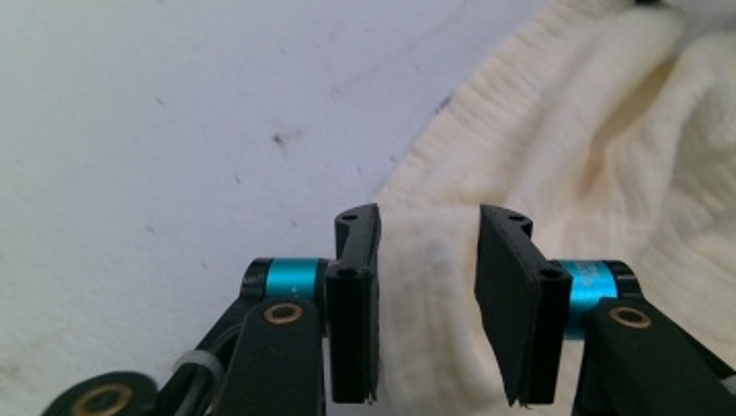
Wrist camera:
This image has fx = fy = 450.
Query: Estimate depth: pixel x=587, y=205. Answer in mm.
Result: 176 millimeters
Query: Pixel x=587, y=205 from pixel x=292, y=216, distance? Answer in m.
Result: 0.12 meters
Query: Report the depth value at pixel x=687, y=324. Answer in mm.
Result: 178 millimeters
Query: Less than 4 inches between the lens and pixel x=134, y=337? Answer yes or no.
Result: no
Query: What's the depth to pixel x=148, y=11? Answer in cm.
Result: 24 centimeters
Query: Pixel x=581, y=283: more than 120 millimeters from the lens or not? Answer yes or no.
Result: no
